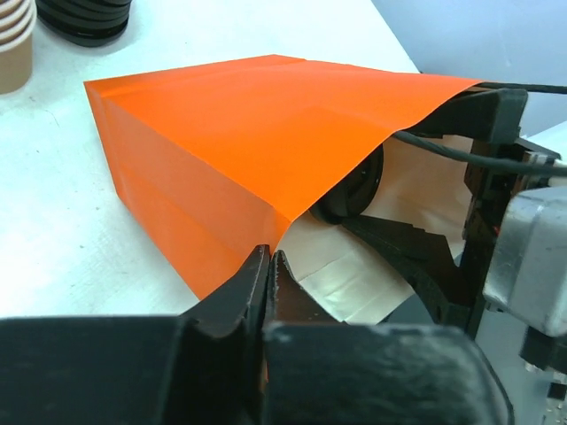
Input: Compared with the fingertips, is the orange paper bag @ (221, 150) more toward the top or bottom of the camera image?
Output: top
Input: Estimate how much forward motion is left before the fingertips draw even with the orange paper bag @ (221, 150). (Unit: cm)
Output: 4.6 cm
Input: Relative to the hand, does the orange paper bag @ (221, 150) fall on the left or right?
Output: left
